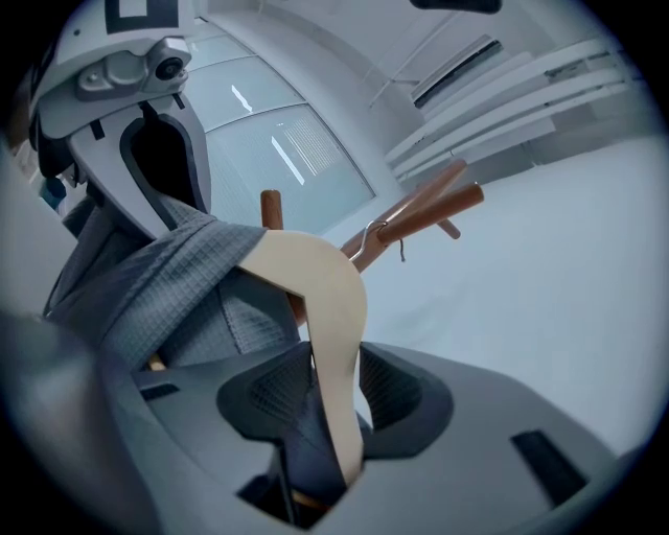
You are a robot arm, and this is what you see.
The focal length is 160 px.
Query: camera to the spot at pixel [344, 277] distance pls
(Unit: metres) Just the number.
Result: 0.116
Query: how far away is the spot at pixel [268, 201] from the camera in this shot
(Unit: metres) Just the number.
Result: 0.111
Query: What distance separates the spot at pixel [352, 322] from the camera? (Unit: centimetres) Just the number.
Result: 11.2
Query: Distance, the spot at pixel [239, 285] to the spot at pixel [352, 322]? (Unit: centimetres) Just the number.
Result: 9.0
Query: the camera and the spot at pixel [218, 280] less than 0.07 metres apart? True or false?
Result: False
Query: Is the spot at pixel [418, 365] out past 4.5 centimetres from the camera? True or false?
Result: True
